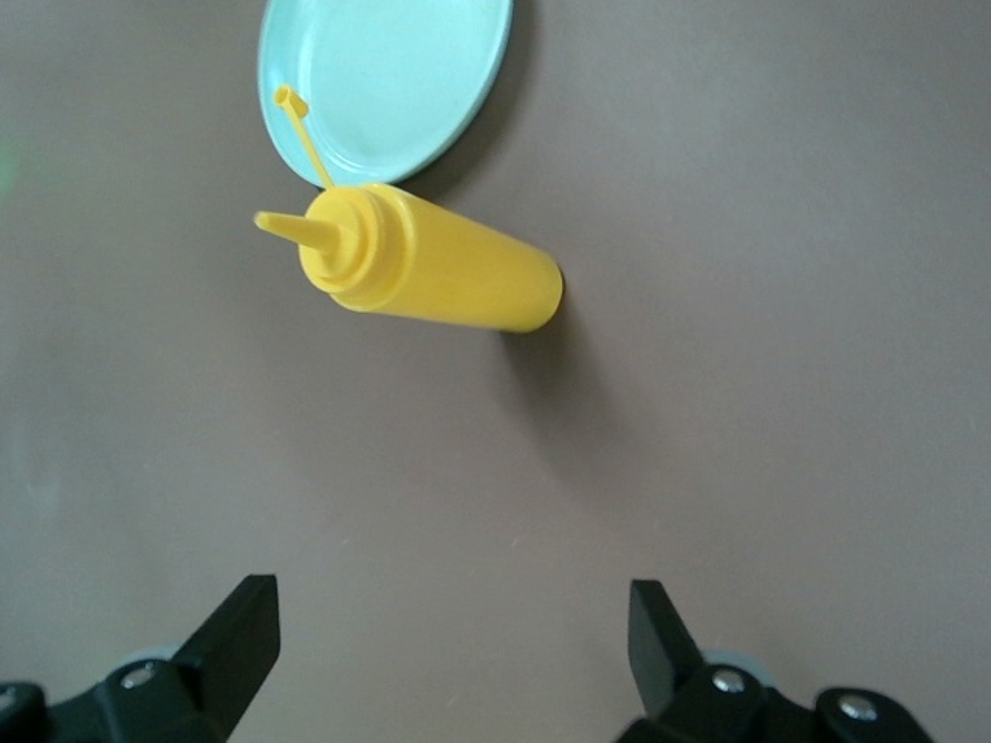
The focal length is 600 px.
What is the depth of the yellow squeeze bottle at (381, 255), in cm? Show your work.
Actual span: about 4.9 cm
Opposite edges: (347, 308), (419, 198)
Apparent span = sqrt((419 - 347)^2 + (308 - 198)^2) = 131 px
Distance from the camera = focal length * actual span / apparent span = 600 * 4.9 / 131 = 22.4 cm
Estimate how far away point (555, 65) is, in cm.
33.3
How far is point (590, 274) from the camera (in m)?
0.320
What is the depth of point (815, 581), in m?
0.266
